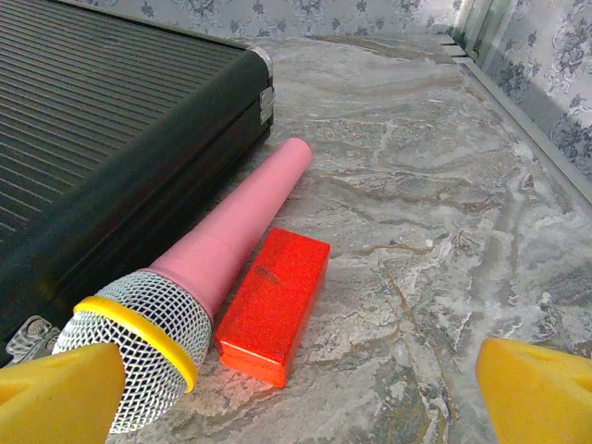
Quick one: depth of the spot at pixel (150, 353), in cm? ~11.7 cm.
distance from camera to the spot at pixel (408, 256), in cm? ~19.9 cm.
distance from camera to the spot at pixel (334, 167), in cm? ~24.5 cm.
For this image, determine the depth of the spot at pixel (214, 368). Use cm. ~15.7 cm.
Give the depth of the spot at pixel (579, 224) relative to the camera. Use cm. ~22.0 cm.
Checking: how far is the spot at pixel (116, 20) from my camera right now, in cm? ~23.1 cm.
